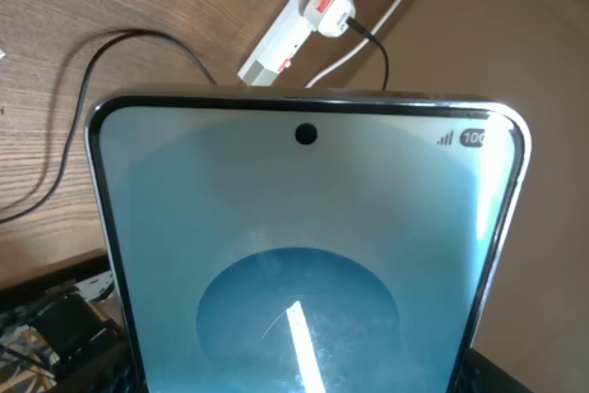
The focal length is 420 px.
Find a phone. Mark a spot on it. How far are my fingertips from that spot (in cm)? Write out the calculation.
Where the fingertips would meet: at (294, 364), depth ≈ 9.5 cm
Phone: at (306, 211), depth ≈ 7.4 cm
Ahead = object depth − fingertip depth = 7.4 − 9.5 = -2.1 cm
Right of the fingertips ≈ 0.2 cm
Down from the fingertips ≈ -3.5 cm
Distance = √(ahead² + right² + down²) = √((-2.1)² + 0.2² + (-3.5)²) = 4.1 cm
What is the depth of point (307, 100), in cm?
6.6
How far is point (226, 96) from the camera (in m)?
0.066
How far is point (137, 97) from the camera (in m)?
0.066
